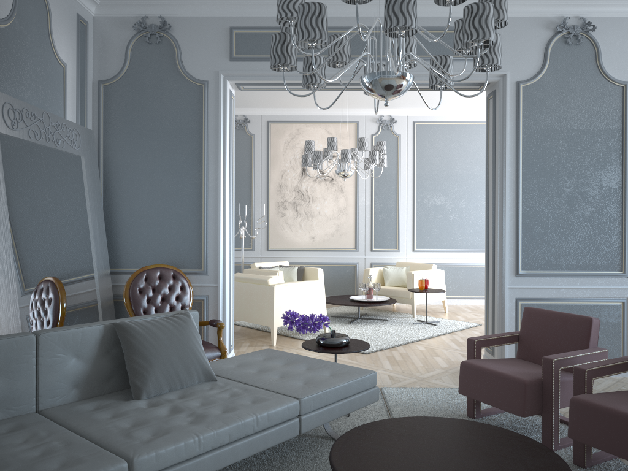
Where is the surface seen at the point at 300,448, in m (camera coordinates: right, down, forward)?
(-0.06, 1.10, 2.68)

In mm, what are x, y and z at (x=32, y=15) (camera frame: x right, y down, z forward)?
(-1655, -1242, 3201)

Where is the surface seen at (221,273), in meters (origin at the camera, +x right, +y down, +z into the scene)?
(-0.69, 0.36, 4.06)

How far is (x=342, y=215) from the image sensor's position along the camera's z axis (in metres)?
7.68

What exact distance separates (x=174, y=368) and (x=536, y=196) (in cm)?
290

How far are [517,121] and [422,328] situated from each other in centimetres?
262

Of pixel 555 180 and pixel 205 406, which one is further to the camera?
pixel 555 180

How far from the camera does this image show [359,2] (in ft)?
6.53

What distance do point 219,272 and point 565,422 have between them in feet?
8.03

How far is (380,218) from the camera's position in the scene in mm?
7669

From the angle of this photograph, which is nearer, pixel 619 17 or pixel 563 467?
pixel 563 467

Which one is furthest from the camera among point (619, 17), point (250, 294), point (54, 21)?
point (250, 294)

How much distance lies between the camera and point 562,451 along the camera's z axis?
8.70ft

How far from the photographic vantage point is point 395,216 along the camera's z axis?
7667 mm

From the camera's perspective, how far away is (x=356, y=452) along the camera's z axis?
6.87 feet

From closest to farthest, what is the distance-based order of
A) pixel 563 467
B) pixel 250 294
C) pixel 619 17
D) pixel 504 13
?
pixel 563 467 → pixel 504 13 → pixel 619 17 → pixel 250 294

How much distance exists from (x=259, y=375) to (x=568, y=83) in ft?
10.2

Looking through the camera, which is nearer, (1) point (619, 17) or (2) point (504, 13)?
(2) point (504, 13)

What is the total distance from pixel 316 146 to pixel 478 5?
5738 mm

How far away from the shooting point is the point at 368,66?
7.77 ft

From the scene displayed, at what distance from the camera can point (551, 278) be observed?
13.2 ft

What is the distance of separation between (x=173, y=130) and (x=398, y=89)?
2.26 metres

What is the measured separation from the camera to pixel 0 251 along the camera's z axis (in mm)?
2645
